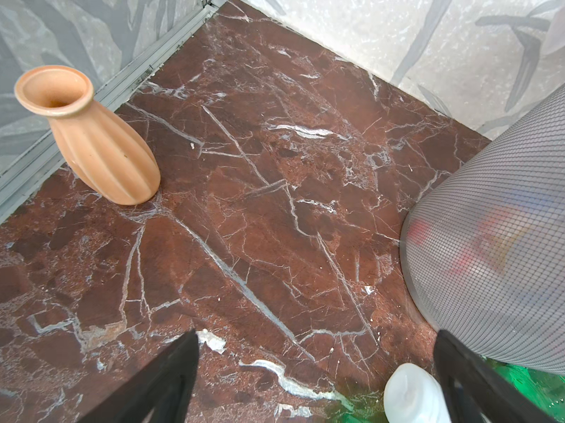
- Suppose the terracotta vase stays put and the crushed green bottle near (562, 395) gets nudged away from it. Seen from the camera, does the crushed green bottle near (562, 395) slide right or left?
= right
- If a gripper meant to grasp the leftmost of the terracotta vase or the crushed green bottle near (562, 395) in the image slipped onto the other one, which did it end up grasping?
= the crushed green bottle
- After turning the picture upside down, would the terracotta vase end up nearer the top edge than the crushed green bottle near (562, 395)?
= no
